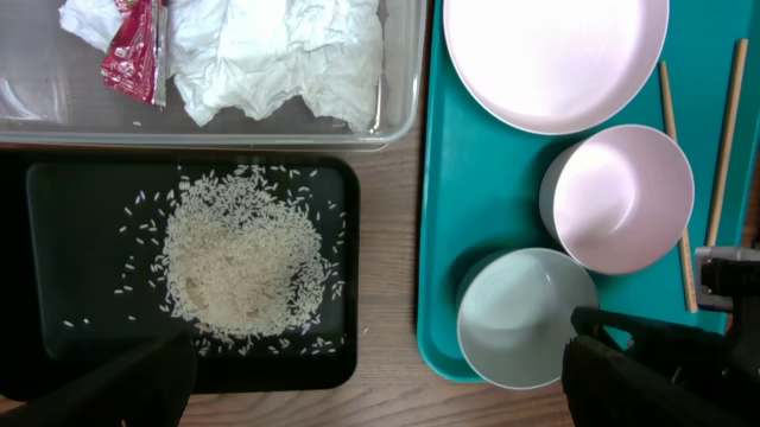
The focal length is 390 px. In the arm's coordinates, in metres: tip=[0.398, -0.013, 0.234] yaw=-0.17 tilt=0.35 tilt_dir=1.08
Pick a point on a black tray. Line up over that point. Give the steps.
Black tray: pixel (80, 185)
Going straight down, the gripper lands at: (347, 218)
Offset right in the image ≈ -0.212 m
Offset up in the image ≈ 0.028 m
Image right, in the arm's axes = (cos(yaw), sin(yaw)) = (cos(-0.17), sin(-0.17)) = (0.986, -0.169)
Image up, in the arm's axes = (-sin(yaw), cos(yaw)) = (0.169, 0.986)
Move = offset right · image right + offset up · image up = -0.212 · (0.986, -0.169) + 0.028 · (0.169, 0.986) = (-0.204, 0.063) m
New position = tip + move = (0.398, -0.013) + (-0.204, 0.063) = (0.194, 0.050) m
Distance to move = √((-0.204)² + 0.063²) = 0.214 m
Lined up already (within 0.02 m)? 0.214 ≥ 0.02, so no
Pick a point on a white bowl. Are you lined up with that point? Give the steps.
White bowl: pixel (555, 57)
Going straight down, the gripper lands at: (347, 218)
Offset right in the image ≈ 0.175 m
Offset up in the image ≈ 0.140 m
Image right, in the arm's axes = (cos(yaw), sin(yaw)) = (cos(-0.17), sin(-0.17)) = (0.986, -0.169)
Image up, in the arm's axes = (-sin(yaw), cos(yaw)) = (0.169, 0.986)
Move = offset right · image right + offset up · image up = 0.175 · (0.986, -0.169) + 0.140 · (0.169, 0.986) = (0.196, 0.108) m
New position = tip + move = (0.398, -0.013) + (0.196, 0.108) = (0.594, 0.095) m
Distance to move = √(0.196² + 0.108²) = 0.224 m
Lined up (within 0.02 m)? 0.224 ≥ 0.02, so no
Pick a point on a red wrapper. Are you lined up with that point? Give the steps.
Red wrapper: pixel (133, 71)
Going straight down, the gripper lands at: (347, 218)
Offset right in the image ≈ -0.141 m
Offset up in the image ≈ 0.106 m
Image right, in the arm's axes = (cos(yaw), sin(yaw)) = (cos(-0.17), sin(-0.17)) = (0.986, -0.169)
Image up, in the arm's axes = (-sin(yaw), cos(yaw)) = (0.169, 0.986)
Move = offset right · image right + offset up · image up = -0.141 · (0.986, -0.169) + 0.106 · (0.169, 0.986) = (-0.121, 0.128) m
New position = tip + move = (0.398, -0.013) + (-0.121, 0.128) = (0.277, 0.115) m
Distance to move = √((-0.121)² + 0.128²) = 0.176 m
Lined up (within 0.02 m)? 0.176 ≥ 0.02, so no
